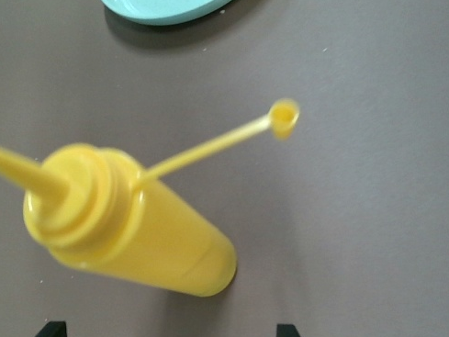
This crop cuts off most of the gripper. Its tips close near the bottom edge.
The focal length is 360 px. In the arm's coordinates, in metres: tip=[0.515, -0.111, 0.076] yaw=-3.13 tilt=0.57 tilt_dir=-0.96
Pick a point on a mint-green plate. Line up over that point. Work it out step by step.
Mint-green plate: pixel (152, 3)
Spot straight below the gripper: (223, 330)
Gap right in the picture: about -0.056 m
Gap up in the picture: about 0.306 m
Picture right, in the arm's axes = (cos(yaw), sin(yaw)) = (cos(-3.13), sin(-3.13)) = (-1.000, -0.012)
Picture up, in the arm's axes = (-sin(yaw), cos(yaw)) = (0.012, -1.000)
Move = gap right * picture right + gap up * picture up = -0.056 * (-1.000, -0.012) + 0.306 * (0.012, -1.000) = (0.060, -0.305) m
Target = tip + move = (0.515, -0.111) + (0.060, -0.305) = (0.575, -0.416) m
Length of the move = sqrt(0.060^2 + (-0.305)^2) = 0.311 m
Lined up already (within 0.02 m)? 0.311 >= 0.02, so no
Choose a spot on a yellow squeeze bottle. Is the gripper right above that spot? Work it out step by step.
Yellow squeeze bottle: pixel (101, 210)
Spot straight below the gripper: (223, 330)
Gap right in the picture: about 0.003 m
Gap up in the picture: about 0.037 m
Picture right, in the arm's axes = (cos(yaw), sin(yaw)) = (cos(-3.13), sin(-3.13)) = (-1.000, -0.012)
Picture up, in the arm's axes = (-sin(yaw), cos(yaw)) = (0.012, -1.000)
Move = gap right * picture right + gap up * picture up = 0.003 * (-1.000, -0.012) + 0.037 * (0.012, -1.000) = (-0.003, -0.037) m
Target = tip + move = (0.515, -0.111) + (-0.003, -0.037) = (0.512, -0.148) m
Length of the move = sqrt((-0.003)^2 + (-0.037)^2) = 0.037 m
Lined up (within 0.02 m)? 0.037 >= 0.02, so no
